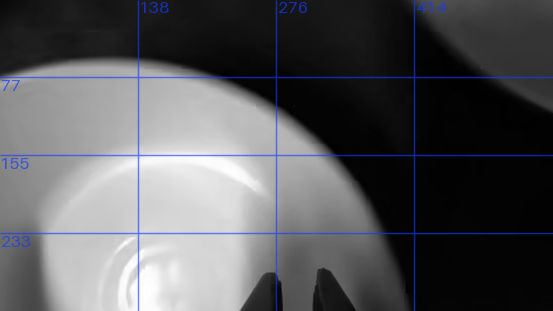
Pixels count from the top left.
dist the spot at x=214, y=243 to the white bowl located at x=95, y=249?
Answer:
approx. 4.1cm
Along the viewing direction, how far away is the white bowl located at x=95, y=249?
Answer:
approx. 13.2cm
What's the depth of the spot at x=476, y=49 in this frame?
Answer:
approx. 11.7cm
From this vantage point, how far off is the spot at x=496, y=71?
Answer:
approx. 11.6cm
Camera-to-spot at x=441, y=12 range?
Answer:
approx. 11.9cm
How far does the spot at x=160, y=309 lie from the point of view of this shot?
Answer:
approx. 13.1cm
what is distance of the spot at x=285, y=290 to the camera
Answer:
approx. 12.6cm
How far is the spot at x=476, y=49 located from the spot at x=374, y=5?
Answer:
approx. 3.5cm
